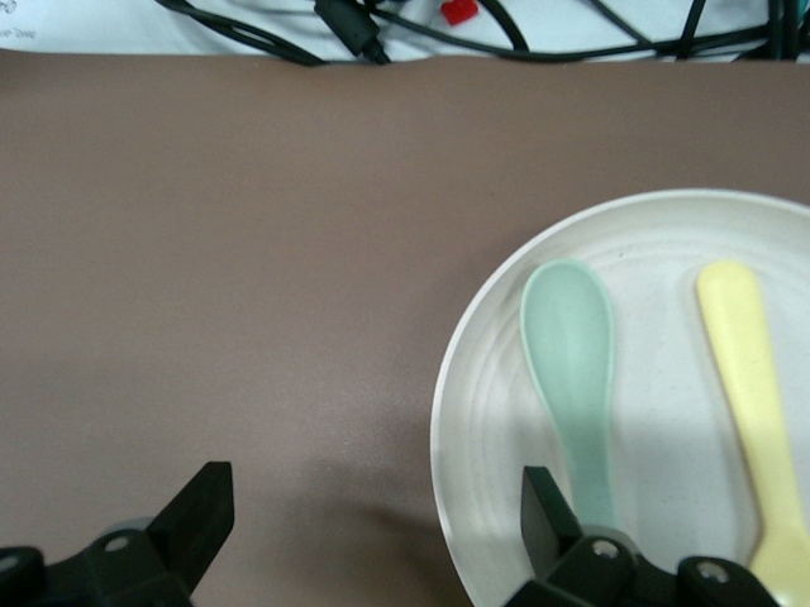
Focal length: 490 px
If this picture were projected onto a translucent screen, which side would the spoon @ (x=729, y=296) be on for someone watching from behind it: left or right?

left

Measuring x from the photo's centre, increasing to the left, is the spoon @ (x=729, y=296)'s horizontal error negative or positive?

negative

